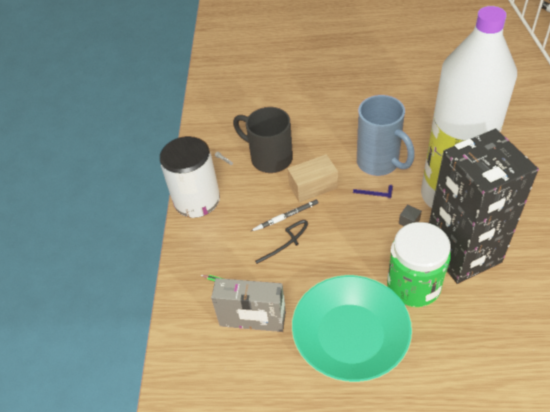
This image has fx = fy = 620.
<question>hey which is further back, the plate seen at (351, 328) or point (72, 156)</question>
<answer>point (72, 156)</answer>
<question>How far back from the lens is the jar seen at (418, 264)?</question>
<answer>74.8 centimetres</answer>
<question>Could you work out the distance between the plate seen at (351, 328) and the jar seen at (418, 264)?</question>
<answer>13.0 centimetres</answer>
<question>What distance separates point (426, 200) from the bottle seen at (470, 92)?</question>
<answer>22.8 centimetres</answer>
